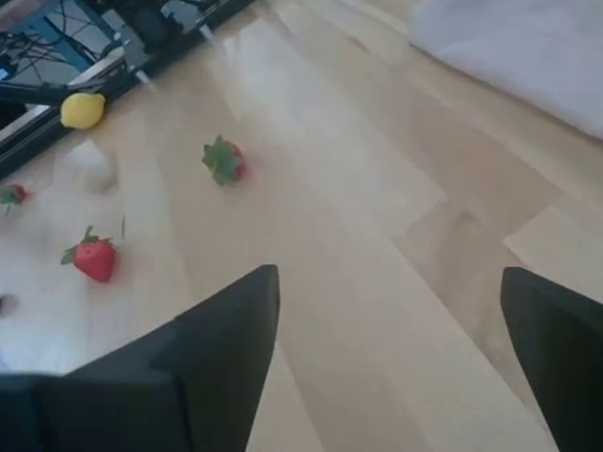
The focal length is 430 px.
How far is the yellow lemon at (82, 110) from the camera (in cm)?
55.3
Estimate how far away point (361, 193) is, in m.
0.308
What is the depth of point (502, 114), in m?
0.298
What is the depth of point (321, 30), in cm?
48.1
